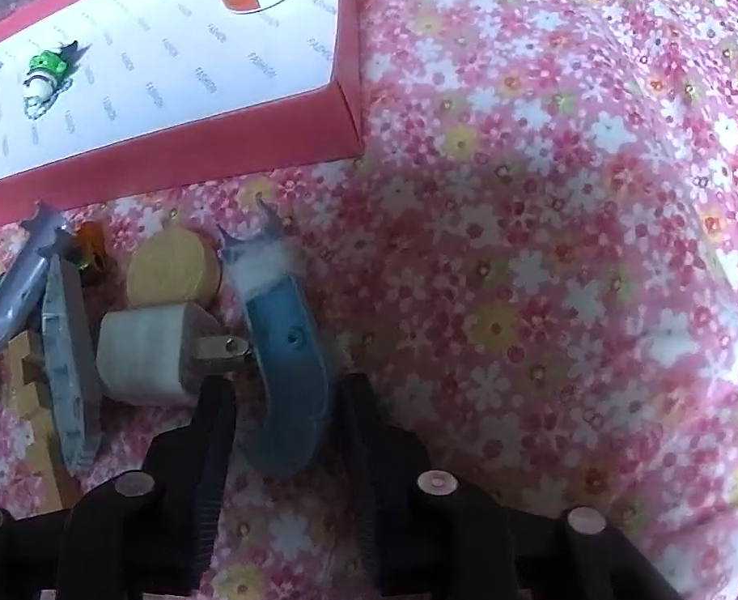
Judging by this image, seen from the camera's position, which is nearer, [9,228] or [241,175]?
[241,175]

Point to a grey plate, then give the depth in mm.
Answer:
[66,375], 133 mm

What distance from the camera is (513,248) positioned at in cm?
13.3

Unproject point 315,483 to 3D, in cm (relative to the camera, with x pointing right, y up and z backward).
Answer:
(-1.2, -4.7, -12.2)

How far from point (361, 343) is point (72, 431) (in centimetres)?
9.1

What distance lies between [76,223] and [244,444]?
0.410 feet

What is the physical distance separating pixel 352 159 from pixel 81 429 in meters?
0.119

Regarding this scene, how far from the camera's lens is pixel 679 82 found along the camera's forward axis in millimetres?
143

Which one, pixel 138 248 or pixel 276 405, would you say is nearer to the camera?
pixel 276 405

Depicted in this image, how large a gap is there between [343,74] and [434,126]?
35 mm

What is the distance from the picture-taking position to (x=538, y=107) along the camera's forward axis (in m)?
0.144

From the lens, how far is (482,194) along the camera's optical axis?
0.142m

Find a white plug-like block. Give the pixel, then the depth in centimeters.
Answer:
[147, 357], 12.0 centimeters

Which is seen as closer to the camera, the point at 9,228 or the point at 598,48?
the point at 598,48

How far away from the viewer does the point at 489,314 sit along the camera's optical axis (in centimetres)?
12.9

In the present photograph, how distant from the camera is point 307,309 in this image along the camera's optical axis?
128 millimetres

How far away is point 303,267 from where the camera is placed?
14.6 cm

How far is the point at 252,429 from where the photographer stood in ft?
0.417

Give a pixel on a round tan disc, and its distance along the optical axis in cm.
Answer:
[171,274], 14.4 cm

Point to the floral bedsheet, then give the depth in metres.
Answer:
[570,203], 0.130 metres

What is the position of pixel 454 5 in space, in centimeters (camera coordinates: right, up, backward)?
(3.9, 11.6, -17.4)
